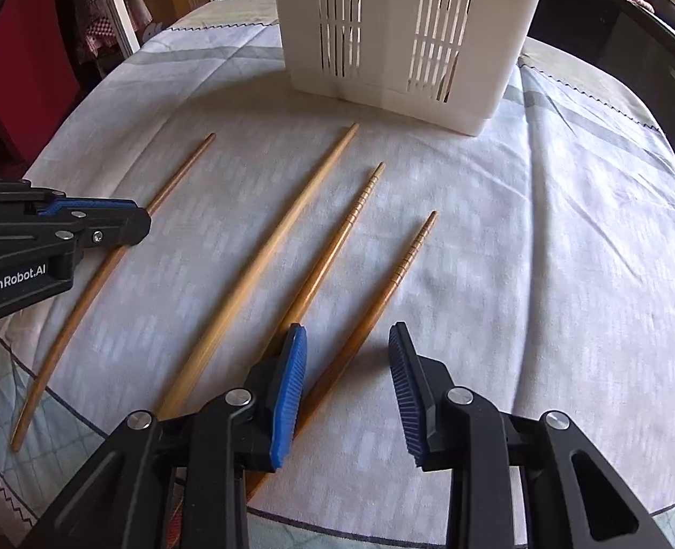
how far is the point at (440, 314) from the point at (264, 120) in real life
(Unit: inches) About 6.0 inches.
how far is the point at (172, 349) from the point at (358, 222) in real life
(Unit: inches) About 4.1 inches.
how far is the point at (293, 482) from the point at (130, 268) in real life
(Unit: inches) About 5.0 inches.
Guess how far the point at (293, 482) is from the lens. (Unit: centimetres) About 10.8 centimetres.
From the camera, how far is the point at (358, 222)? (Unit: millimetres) About 154 millimetres.
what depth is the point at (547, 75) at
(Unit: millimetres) About 222 millimetres.
